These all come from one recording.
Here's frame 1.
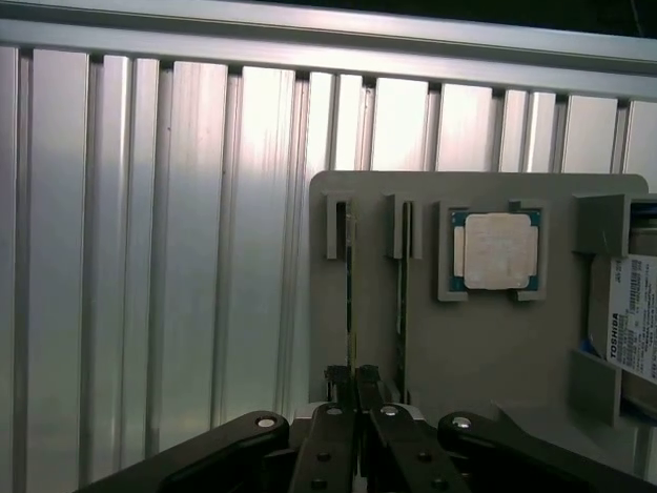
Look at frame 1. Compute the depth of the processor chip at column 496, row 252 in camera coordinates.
0.235 metres
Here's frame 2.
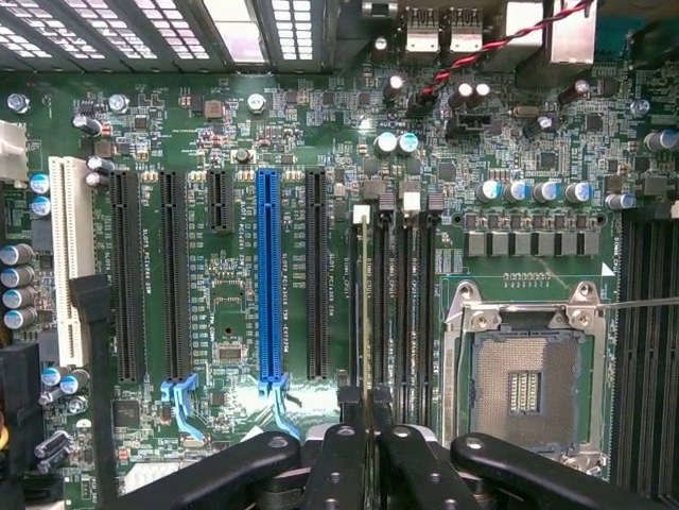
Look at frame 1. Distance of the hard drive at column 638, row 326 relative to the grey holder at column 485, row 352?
0.079 metres
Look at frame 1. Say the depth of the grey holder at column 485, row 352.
0.251 metres
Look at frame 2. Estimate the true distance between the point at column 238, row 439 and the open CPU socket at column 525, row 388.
0.134 metres
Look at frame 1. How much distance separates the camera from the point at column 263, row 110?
0.246 metres
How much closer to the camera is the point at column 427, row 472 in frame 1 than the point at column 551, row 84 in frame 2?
0.100 metres
